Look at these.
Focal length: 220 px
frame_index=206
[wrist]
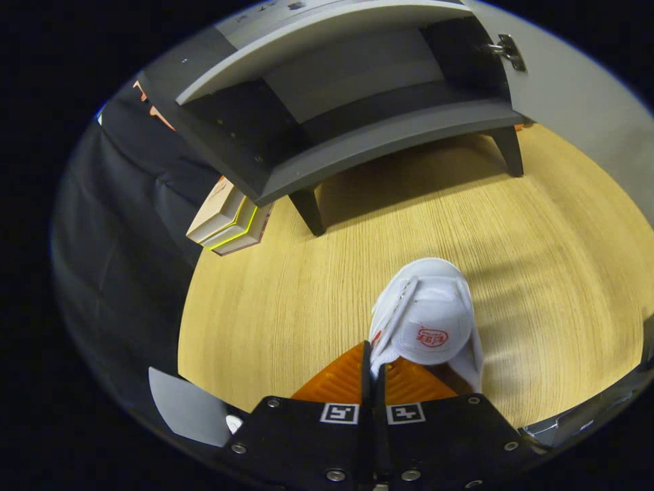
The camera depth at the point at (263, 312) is 309mm.
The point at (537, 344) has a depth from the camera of 105mm.
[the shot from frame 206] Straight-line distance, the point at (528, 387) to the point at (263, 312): 339mm.
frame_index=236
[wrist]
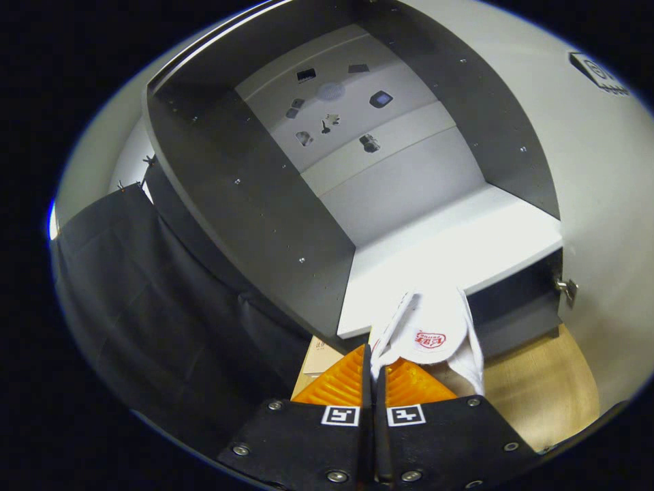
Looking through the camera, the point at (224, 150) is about 284mm away.
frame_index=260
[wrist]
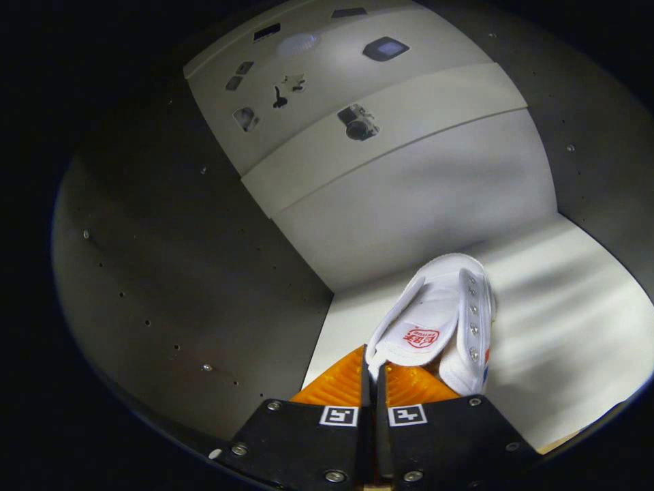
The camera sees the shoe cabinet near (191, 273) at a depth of 171mm.
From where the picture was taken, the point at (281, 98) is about 202mm away.
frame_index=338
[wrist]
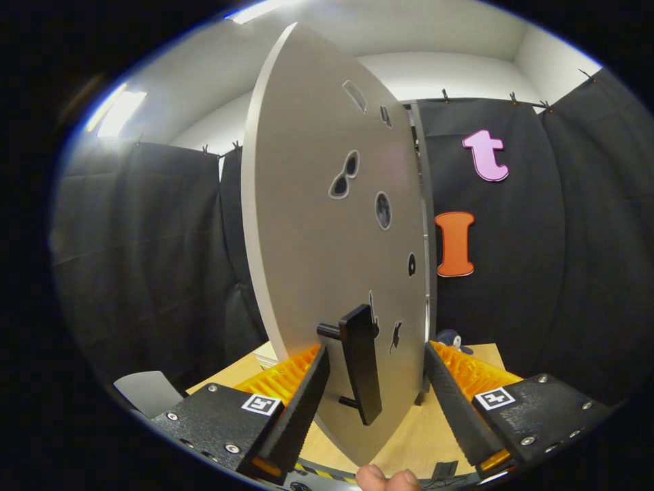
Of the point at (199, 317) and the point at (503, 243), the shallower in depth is the point at (503, 243).
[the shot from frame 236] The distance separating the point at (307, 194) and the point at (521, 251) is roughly 392mm.
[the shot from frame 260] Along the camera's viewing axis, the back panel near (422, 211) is 225mm out.
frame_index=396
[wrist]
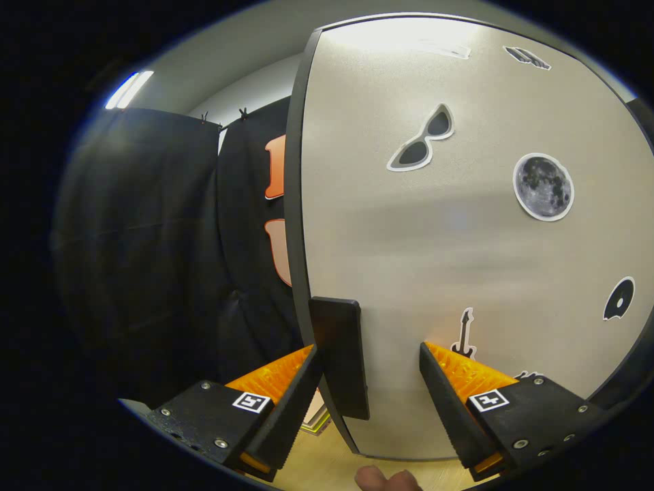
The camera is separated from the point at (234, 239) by 970mm.
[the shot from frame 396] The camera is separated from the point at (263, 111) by 905mm.
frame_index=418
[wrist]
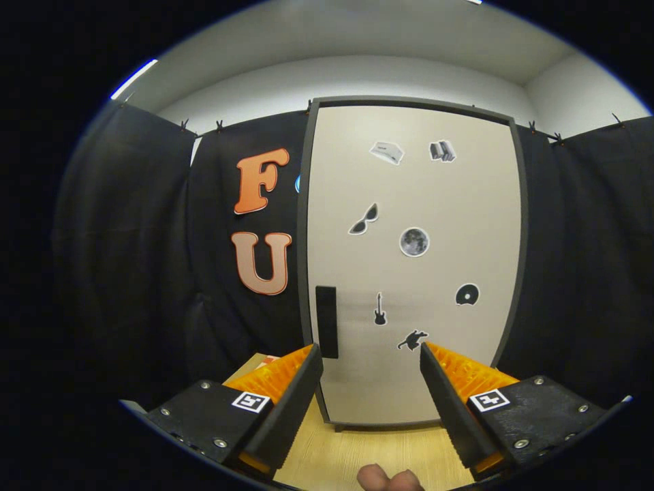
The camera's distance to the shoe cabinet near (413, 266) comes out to 306mm.
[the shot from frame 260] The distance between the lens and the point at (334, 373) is 103mm.
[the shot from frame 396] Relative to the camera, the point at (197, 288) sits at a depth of 871mm.
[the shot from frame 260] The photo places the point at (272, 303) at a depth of 231mm.
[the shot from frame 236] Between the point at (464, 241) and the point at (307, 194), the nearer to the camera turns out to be the point at (464, 241).
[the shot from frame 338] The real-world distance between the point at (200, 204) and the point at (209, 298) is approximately 631mm.
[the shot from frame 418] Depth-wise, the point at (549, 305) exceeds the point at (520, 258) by 398mm.
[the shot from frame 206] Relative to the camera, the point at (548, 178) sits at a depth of 169mm.
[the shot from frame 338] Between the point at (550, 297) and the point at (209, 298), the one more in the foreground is the point at (550, 297).
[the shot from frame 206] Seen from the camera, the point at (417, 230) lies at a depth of 243mm.
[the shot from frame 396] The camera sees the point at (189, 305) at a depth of 828mm.
